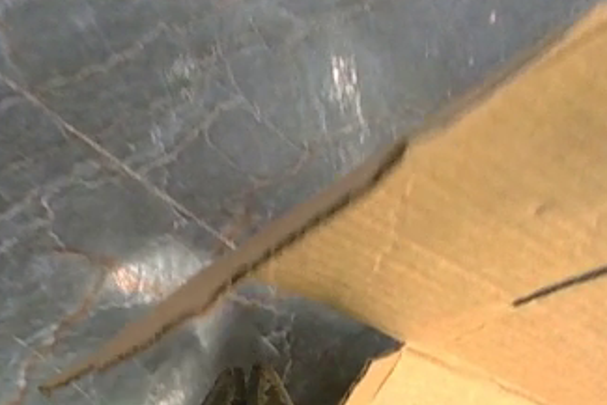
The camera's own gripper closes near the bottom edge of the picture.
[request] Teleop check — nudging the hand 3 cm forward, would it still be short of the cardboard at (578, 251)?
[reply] no
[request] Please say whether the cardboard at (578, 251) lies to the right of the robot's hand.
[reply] yes
